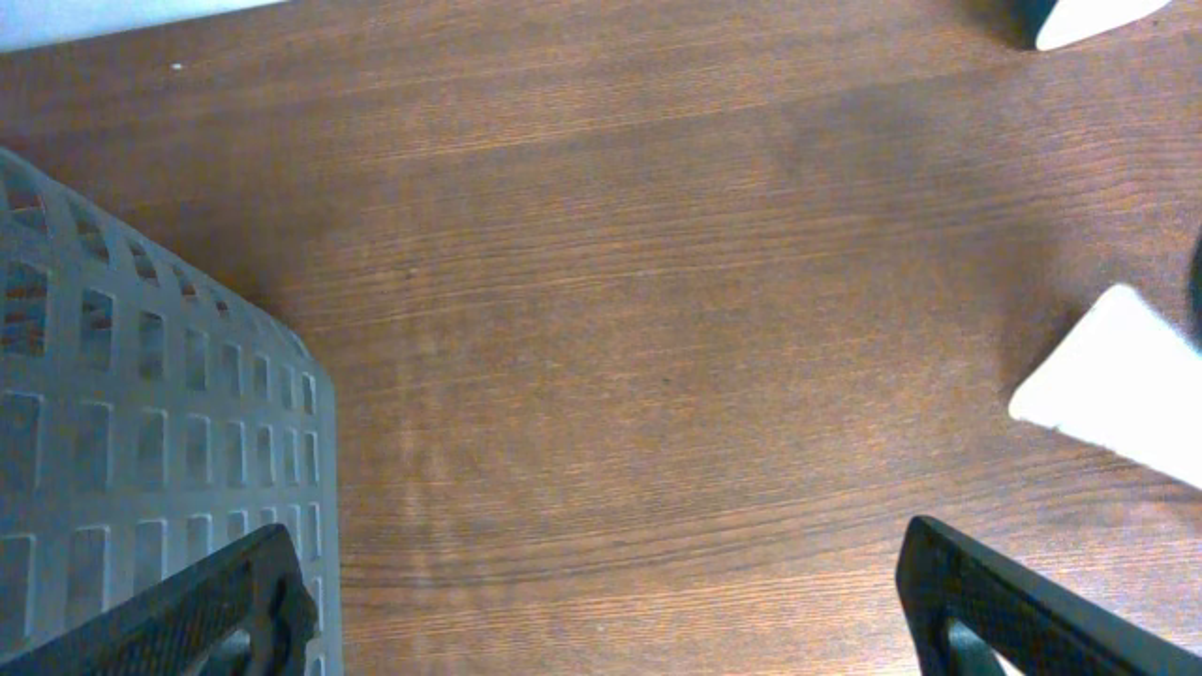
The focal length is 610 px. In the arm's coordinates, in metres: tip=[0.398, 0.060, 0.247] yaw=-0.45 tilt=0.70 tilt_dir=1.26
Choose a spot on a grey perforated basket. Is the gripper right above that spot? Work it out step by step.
Grey perforated basket: at (132, 414)
Where the gripper would land: (654, 506)
Gap right in the image ≈ -0.164 m
Gap up in the image ≈ 0.032 m
Image right, in the arm's axes = (cos(yaw), sin(yaw)) = (cos(-0.45), sin(-0.45)) = (0.900, -0.435)
Image up, in the arm's axes = (-sin(yaw), cos(yaw)) = (0.435, 0.900)
Move = gap right · image right + gap up · image up = -0.164 · (0.900, -0.435) + 0.032 · (0.435, 0.900) = (-0.134, 0.100) m
New position = tip + move = (0.398, 0.060) + (-0.134, 0.100) = (0.264, 0.160) m
Length of the move = √((-0.134)² + 0.100²) = 0.167 m
Lined up (within 0.02 m)? 0.167 ≥ 0.02, so no
